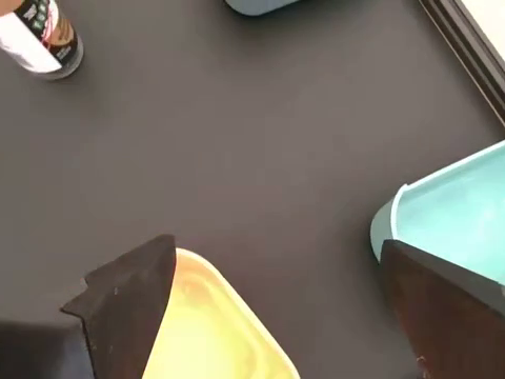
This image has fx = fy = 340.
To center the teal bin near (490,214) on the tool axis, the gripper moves 21.1 centimeters to the right and 7.3 centimeters down.
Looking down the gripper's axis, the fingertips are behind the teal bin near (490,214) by 18.8 centimeters.
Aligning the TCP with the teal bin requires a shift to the right.
